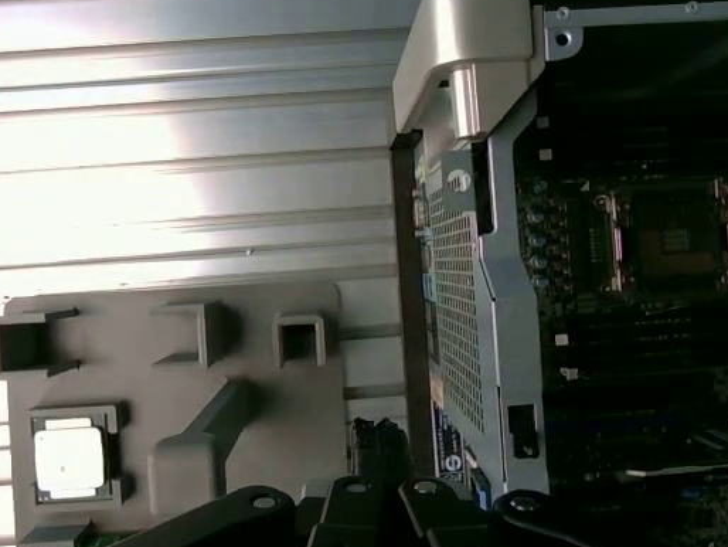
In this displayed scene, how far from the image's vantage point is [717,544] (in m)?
0.37

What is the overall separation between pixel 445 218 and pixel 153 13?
0.810 ft

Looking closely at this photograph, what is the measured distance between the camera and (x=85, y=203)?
36.5 cm

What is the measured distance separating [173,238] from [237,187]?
5.4 cm

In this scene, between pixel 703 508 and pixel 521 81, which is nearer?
pixel 521 81

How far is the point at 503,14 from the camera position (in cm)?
20.6

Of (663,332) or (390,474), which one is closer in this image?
(390,474)

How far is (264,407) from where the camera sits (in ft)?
1.21

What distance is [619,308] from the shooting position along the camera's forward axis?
364 millimetres

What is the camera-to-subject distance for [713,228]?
366 mm

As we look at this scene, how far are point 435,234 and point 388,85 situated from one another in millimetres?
123

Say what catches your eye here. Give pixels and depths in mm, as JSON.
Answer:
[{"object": "grey fixture", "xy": [182, 364], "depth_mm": 335}, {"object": "cpu", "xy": [74, 459], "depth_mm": 346}]

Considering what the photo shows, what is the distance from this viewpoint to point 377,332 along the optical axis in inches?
14.79

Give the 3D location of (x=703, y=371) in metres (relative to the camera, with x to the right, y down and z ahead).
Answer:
(0.220, 0.064, 0.368)

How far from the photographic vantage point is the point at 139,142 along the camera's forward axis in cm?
36.6

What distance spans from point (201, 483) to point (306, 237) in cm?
18.5

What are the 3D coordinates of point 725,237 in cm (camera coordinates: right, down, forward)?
(23.4, -2.3, 36.5)

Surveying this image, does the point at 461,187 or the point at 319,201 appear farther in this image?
the point at 319,201
